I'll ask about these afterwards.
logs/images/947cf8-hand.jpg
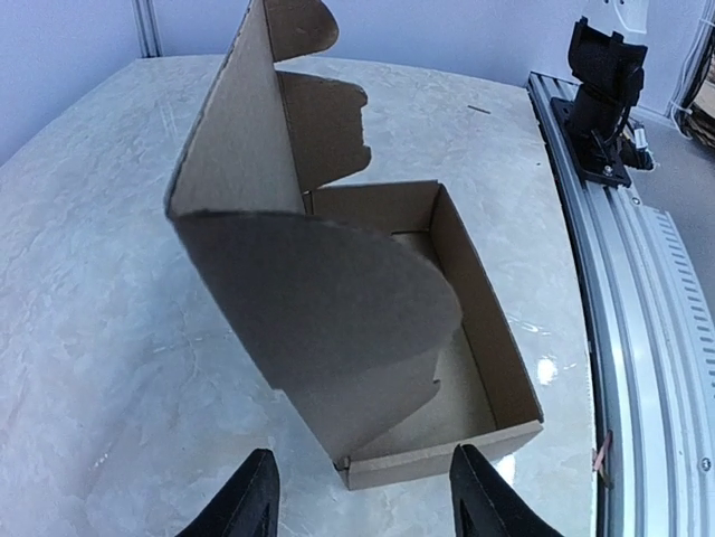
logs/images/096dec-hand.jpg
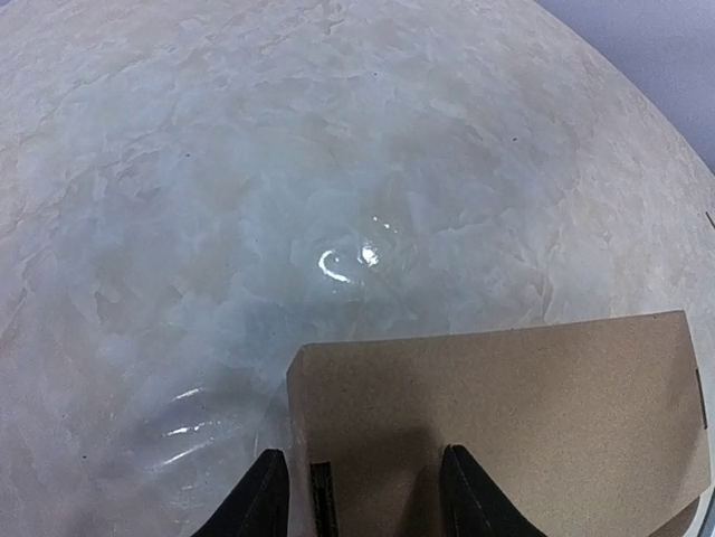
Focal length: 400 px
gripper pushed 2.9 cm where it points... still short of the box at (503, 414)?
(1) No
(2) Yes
1
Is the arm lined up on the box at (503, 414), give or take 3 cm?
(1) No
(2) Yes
1
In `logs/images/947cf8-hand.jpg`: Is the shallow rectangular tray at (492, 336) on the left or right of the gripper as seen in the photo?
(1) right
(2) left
1
